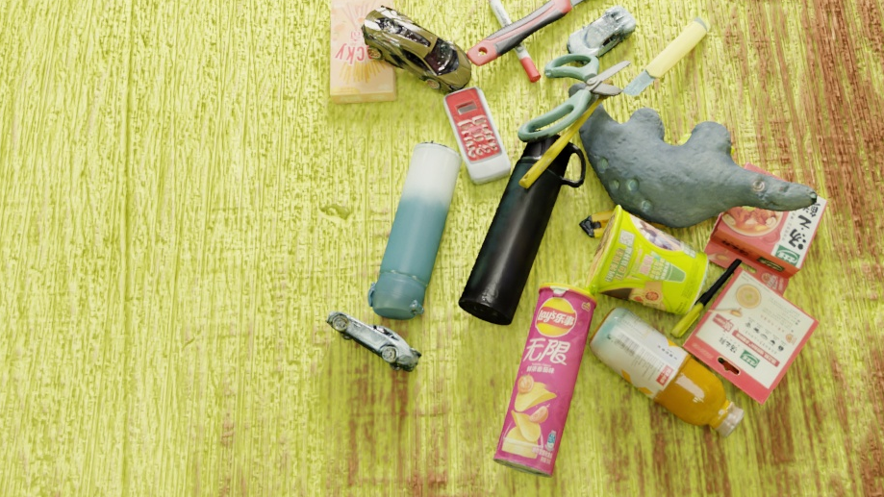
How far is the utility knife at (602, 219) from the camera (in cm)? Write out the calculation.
Edges: (588, 236), (663, 225)
Real span across the view: about 9.6 cm
Span in pixels = sqrt((663 - 588)^2 + (236 - 225)^2) = 76 px
Focal length: about 880 px
Distance from the camera = focal length * real span / span in pixels = 880 * 9.6 / 76 = 111.2 cm
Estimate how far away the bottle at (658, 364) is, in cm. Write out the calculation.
Edges: (600, 325), (739, 424)
Real span across the view: about 19.6 cm
Span in pixels = sqrt((739 - 600)^2 + (424 - 325)^2) = 171 px
Distance from the camera = focal length * real span / span in pixels = 880 * 19.6 / 171 = 100.9 cm
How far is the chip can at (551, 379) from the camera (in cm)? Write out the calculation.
Edges: (571, 287), (522, 471)
Real span across the view: about 21.8 cm
Span in pixels = sqrt((571 - 522)^2 + (471 - 287)^2) = 190 px
Distance from the camera = focal length * real span / span in pixels = 880 * 21.8 / 190 = 101.0 cm
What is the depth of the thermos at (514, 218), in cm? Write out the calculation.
Edges: (570, 144), (480, 319)
Real span across the view: about 24.0 cm
Span in pixels = sqrt((570 - 480)^2 + (319 - 144)^2) = 197 px
Distance from the camera = focal length * real span / span in pixels = 880 * 24.0 / 197 = 107.2 cm
